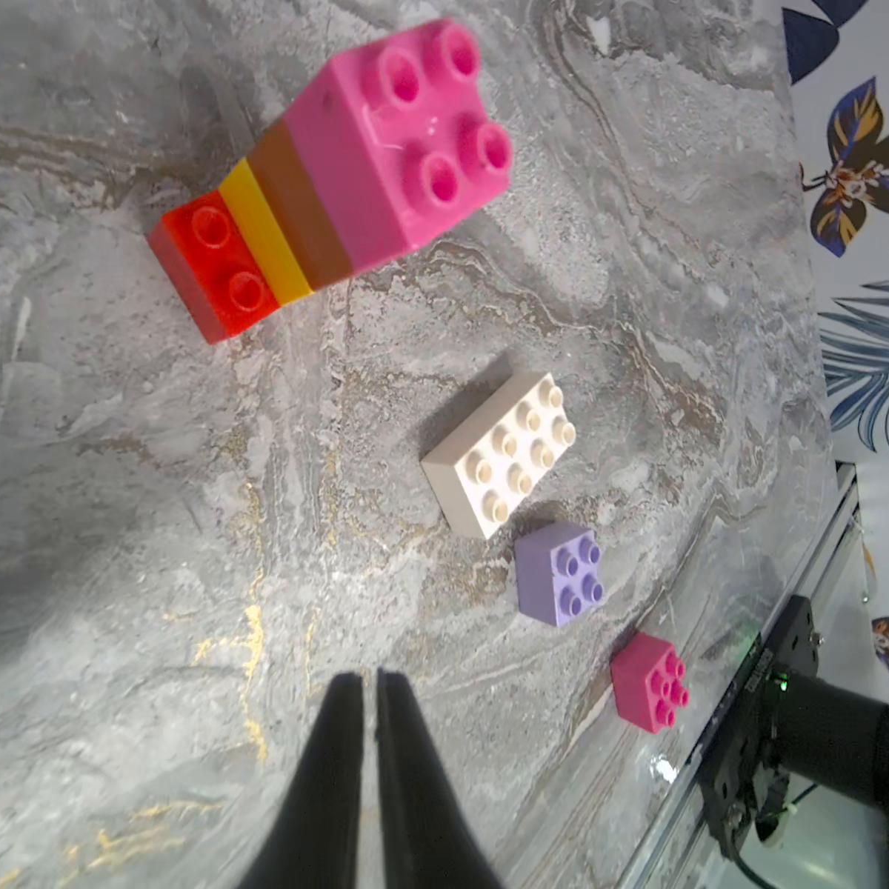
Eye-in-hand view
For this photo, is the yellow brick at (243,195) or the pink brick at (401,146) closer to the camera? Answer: The pink brick
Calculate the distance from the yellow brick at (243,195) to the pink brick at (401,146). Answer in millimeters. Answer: 45 mm
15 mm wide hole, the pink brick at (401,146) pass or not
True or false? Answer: False
